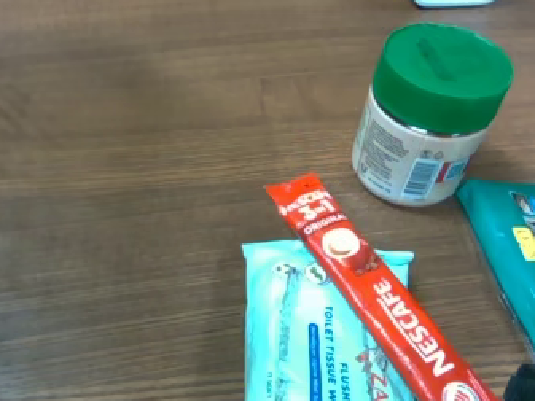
The green-lidded jar located at (443, 70) — real length? Report lengths in inches. Round it. Digits only.
Answer: 4
check: width of the green-lidded jar located at (443, 70) < 1.4 inches? (yes/no)
Answer: no
What's the camera depth reading for the green-lidded jar located at (443, 70)? Report lengths in inches. Round it. Digits only.
Answer: 10
